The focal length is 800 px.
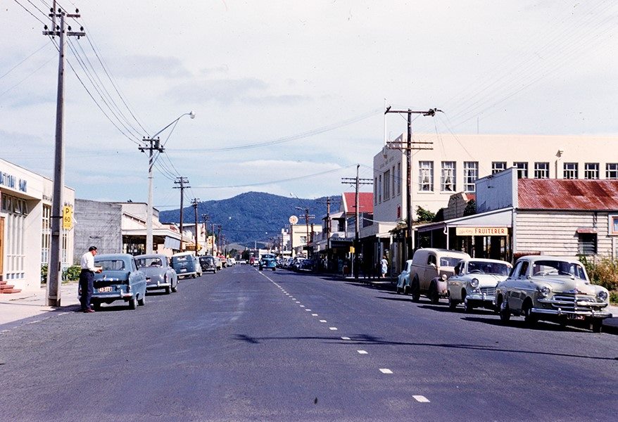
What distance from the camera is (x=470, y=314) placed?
80.7 feet

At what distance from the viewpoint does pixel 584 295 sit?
18.8m

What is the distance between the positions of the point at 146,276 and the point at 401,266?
31.6m

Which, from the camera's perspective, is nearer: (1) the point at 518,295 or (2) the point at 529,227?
(1) the point at 518,295

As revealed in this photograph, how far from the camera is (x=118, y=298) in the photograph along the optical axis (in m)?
24.0

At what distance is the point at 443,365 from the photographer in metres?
12.0

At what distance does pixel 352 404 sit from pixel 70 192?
39.2 m

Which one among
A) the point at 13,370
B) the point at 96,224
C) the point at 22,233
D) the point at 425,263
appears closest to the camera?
the point at 13,370

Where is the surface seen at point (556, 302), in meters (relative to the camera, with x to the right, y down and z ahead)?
(5.79, 2.15, 18.72)

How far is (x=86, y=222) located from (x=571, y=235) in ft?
135

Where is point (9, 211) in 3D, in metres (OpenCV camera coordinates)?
(-13.00, 0.02, 34.72)

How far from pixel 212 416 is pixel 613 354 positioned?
9.01m

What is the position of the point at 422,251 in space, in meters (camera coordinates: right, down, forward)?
(4.47, 1.59, 31.42)

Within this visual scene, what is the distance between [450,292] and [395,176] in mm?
45816

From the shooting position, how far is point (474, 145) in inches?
2667

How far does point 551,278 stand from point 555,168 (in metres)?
49.5

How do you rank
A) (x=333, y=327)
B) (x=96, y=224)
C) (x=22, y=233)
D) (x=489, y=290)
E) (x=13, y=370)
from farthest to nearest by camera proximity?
(x=96, y=224)
(x=22, y=233)
(x=489, y=290)
(x=333, y=327)
(x=13, y=370)

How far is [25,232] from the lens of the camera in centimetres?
3775

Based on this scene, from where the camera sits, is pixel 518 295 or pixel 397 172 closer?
pixel 518 295

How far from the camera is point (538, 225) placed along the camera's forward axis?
4125 cm

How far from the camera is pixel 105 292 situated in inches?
933

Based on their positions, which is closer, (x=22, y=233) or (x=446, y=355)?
(x=446, y=355)

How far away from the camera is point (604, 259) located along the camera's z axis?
113 ft
